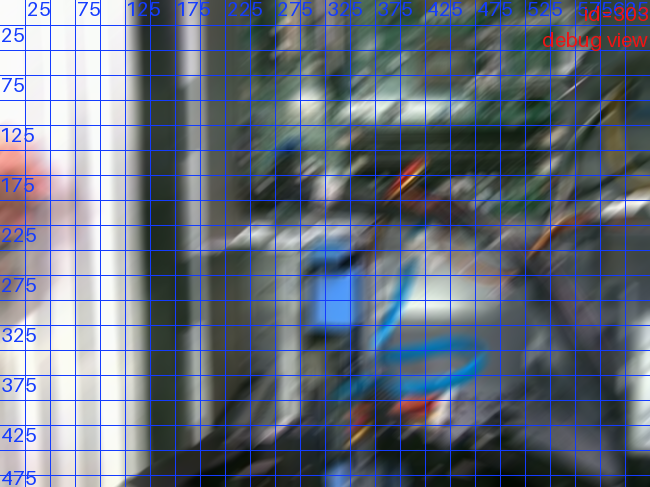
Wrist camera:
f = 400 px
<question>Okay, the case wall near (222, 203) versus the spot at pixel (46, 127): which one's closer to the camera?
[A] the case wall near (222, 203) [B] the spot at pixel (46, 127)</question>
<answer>A</answer>
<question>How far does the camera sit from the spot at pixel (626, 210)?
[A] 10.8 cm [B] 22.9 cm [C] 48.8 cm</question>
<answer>B</answer>
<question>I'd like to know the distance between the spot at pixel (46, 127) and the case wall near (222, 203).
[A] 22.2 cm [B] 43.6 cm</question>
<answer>A</answer>
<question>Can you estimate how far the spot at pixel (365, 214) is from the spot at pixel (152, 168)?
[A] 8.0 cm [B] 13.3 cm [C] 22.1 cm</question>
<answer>B</answer>
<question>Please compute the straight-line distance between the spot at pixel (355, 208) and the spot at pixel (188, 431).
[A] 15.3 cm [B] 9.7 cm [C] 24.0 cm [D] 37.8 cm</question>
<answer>A</answer>
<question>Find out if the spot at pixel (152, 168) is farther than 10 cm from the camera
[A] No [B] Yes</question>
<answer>B</answer>
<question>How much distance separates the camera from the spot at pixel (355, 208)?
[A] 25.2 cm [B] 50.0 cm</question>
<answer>A</answer>
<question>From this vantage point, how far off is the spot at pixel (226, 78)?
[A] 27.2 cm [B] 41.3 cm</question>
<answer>A</answer>
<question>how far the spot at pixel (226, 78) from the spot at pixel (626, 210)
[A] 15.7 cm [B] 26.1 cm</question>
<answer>B</answer>
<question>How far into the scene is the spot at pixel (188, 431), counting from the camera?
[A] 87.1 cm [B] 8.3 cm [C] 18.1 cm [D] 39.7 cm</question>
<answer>C</answer>
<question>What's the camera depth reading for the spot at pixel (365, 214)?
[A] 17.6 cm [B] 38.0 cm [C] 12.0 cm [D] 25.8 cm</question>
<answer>D</answer>
